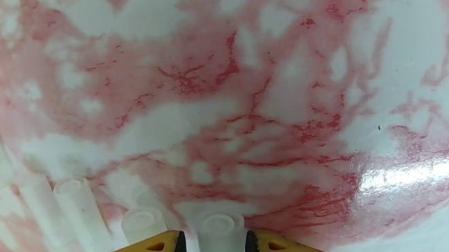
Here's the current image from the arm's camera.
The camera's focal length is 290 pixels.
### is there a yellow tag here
No.

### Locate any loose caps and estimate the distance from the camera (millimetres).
(80, 207), 105 mm

